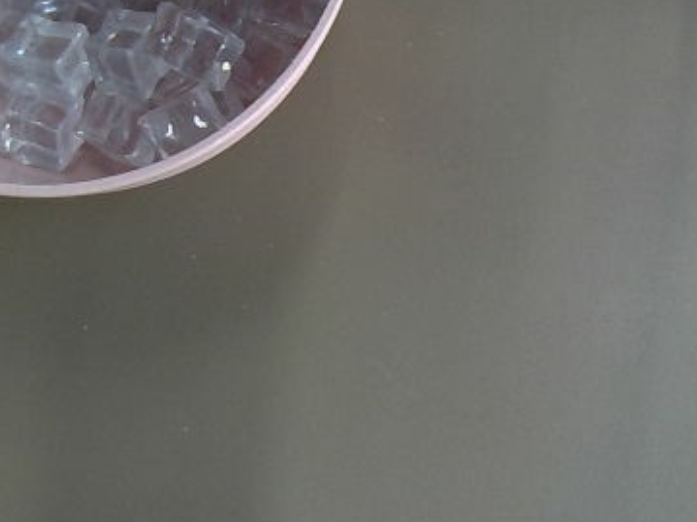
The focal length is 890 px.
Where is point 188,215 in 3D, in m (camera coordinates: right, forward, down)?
(-0.065, 0.374, -0.018)

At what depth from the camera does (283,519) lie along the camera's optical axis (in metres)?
0.361

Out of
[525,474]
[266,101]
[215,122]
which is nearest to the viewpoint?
[266,101]

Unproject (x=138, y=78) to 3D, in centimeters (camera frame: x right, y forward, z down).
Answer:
(-7.2, 31.9, -6.3)

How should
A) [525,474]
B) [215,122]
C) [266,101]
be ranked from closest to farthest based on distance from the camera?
[266,101], [215,122], [525,474]

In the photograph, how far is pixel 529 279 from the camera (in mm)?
367

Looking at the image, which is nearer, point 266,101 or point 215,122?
point 266,101

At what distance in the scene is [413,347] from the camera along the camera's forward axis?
366mm

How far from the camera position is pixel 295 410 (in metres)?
0.365

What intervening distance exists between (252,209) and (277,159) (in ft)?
0.077

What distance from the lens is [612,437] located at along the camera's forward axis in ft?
1.181

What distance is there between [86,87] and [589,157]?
0.199 m

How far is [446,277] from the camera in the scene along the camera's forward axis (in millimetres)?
368

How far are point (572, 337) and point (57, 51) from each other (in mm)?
223

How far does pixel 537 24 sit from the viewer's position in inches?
14.86

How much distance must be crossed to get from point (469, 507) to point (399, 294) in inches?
3.61

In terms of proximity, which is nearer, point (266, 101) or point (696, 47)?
point (266, 101)

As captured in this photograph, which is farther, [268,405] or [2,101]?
[268,405]

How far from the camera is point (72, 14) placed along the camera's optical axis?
12.77 inches

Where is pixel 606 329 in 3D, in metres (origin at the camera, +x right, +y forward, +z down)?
(0.107, 0.364, 0.028)

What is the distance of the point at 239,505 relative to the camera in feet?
1.186

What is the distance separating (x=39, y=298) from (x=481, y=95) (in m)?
0.200

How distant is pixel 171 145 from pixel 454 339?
13.6 centimetres
